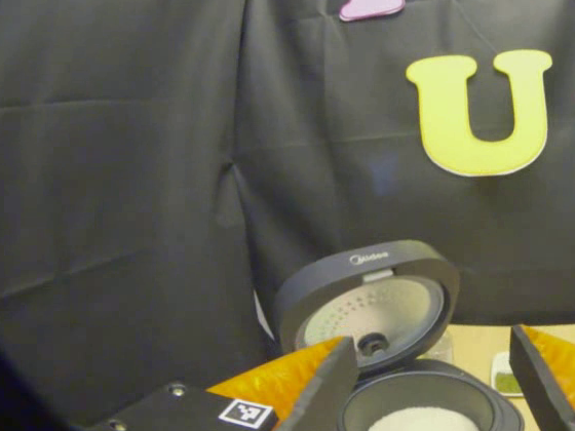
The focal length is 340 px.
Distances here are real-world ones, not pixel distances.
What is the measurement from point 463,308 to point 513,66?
0.74m

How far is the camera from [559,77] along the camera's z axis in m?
0.48

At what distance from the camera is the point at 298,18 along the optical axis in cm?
86.6

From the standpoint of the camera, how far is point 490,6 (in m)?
0.53

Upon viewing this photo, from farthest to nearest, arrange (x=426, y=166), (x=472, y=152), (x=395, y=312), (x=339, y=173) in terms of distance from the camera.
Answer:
(x=339, y=173)
(x=426, y=166)
(x=472, y=152)
(x=395, y=312)

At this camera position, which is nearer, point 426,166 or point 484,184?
point 484,184

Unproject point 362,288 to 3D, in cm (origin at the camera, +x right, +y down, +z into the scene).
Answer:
(8.4, 9.9, 37.6)

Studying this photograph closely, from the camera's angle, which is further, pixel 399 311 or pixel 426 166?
pixel 426 166

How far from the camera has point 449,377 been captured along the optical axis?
0.40m

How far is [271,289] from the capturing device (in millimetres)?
1072

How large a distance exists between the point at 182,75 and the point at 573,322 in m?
1.36

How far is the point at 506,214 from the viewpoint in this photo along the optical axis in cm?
64.5

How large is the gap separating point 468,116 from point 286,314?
2.144ft

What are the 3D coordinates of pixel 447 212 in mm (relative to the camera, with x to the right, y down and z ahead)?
(389, -3, 737)

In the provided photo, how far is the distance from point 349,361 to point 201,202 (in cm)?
83.2

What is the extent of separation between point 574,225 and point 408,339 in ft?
1.73

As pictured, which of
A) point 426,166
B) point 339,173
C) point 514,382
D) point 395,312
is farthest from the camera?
point 339,173

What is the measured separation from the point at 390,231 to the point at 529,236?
1.196 feet

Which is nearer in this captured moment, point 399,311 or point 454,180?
point 399,311

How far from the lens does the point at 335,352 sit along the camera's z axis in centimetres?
13.7

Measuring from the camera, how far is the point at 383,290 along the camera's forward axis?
38.9 cm

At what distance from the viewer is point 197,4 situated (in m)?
0.85

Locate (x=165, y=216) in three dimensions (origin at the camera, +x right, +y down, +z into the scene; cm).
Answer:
(-33.8, 1.0, 85.3)
